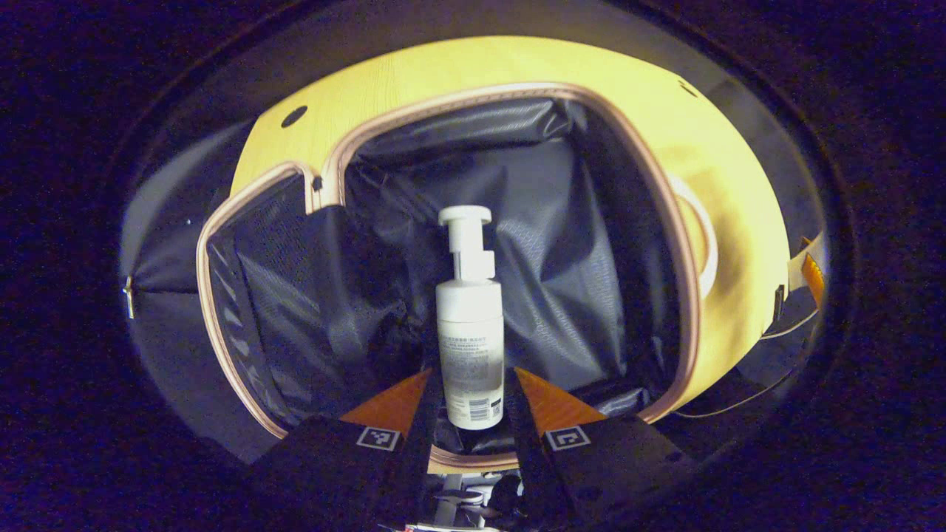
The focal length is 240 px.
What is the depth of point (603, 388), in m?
0.17
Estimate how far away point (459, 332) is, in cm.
12.1
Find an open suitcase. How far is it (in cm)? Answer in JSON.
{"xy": [665, 222], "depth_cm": 12.8}
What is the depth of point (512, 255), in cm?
18.3
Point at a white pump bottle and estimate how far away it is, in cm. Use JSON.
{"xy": [470, 325], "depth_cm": 12.0}
